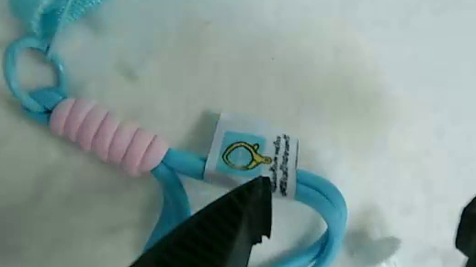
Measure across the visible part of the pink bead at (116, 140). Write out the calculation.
Real size ≈ 4.0 cm
Edges: (54, 108), (158, 162)
Apparent size = √((158 - 54)² + (162 - 108)²) = 117 px
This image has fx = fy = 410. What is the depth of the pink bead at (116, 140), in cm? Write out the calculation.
Depth = focal length · real size / apparent size = 410 · 4.0 / 117 = 14.0 cm
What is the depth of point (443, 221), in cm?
19.5
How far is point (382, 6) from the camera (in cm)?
19.6
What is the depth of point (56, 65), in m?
0.155
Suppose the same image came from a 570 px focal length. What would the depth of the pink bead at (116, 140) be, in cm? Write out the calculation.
Depth = focal length · real size / apparent size = 570 · 4.0 / 117 = 19.5 cm
